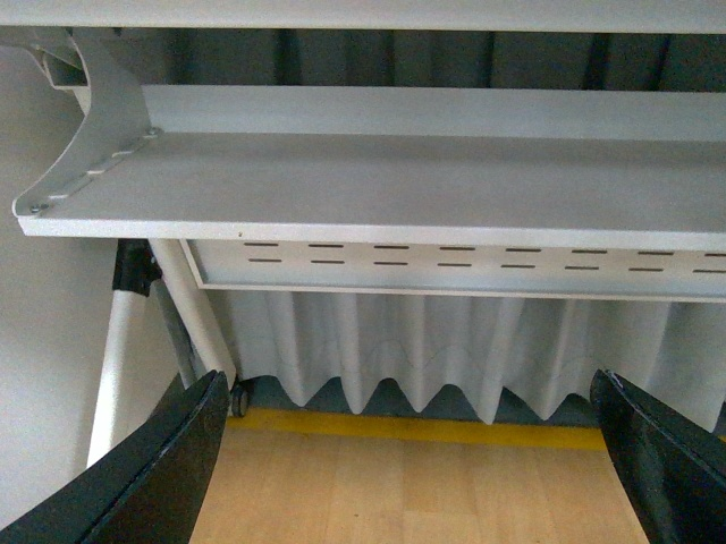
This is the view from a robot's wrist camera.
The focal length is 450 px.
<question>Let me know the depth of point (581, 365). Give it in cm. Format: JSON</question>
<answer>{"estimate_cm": 83.5}</answer>
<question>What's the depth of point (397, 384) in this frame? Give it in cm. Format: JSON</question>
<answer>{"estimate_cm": 86.5}</answer>
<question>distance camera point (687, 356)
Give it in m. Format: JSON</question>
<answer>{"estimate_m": 0.794}</answer>
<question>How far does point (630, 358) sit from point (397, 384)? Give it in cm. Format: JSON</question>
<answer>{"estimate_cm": 41.2}</answer>
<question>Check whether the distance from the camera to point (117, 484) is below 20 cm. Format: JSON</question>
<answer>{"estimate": true}</answer>
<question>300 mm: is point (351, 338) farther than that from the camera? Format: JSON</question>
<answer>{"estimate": true}</answer>
